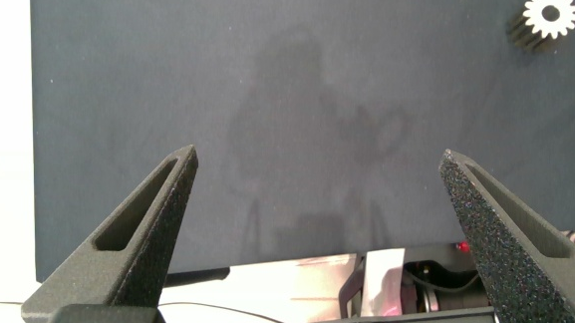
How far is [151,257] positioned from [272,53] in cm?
25.2

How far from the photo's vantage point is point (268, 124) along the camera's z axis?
11.56 inches

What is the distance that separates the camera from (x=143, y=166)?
29.7 centimetres

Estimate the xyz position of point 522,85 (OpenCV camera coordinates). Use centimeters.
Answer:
(20.6, -6.7, 28.0)

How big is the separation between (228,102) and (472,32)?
22.9 centimetres

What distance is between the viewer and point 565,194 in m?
0.27

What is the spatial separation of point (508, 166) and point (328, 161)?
0.508ft

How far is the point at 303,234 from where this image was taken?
280mm

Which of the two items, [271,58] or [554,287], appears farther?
[271,58]

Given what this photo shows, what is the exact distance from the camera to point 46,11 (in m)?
0.32

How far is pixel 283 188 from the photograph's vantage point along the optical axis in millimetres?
286

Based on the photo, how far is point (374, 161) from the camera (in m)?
0.28

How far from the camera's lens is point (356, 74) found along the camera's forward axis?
0.29m

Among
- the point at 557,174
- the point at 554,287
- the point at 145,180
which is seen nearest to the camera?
the point at 554,287

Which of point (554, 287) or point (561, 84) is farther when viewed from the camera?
point (561, 84)

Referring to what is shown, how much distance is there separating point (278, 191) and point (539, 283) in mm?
224

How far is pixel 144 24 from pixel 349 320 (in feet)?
1.19

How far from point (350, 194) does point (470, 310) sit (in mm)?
176

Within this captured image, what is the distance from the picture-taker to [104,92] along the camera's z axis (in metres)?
0.31

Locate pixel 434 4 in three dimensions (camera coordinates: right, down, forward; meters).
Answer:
(0.135, -0.144, 0.294)

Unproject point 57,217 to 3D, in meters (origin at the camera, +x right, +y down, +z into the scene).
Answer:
(-0.211, 0.052, 0.296)

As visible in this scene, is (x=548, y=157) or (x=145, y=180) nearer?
(x=145, y=180)

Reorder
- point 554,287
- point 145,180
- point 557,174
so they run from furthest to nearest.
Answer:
point 557,174, point 145,180, point 554,287
